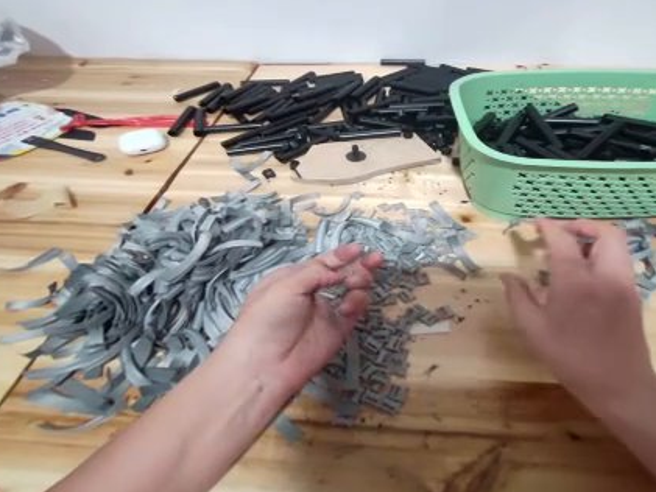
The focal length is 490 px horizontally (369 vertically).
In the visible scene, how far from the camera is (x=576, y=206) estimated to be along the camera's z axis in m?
0.415

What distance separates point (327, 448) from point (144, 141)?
1.568 ft

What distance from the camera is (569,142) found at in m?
0.447

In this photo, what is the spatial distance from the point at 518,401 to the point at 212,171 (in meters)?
0.412

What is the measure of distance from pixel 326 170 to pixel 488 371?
302 mm

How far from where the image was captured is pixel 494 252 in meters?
0.437

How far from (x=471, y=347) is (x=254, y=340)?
0.173 meters

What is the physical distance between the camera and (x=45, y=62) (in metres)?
0.792

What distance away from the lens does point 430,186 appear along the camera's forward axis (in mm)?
505

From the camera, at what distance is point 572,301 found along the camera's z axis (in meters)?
0.281

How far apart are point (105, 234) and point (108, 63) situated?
1.663ft

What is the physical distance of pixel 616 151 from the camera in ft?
1.418

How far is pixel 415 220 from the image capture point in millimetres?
463

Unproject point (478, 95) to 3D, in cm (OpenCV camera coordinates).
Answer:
(16.1, -21.3, 47.8)

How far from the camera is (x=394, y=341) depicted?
1.249 feet

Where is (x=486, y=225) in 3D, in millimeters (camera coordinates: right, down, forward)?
(153, -27, 458)

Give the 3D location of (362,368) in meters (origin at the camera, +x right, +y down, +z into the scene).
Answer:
(0.026, 0.112, 0.369)
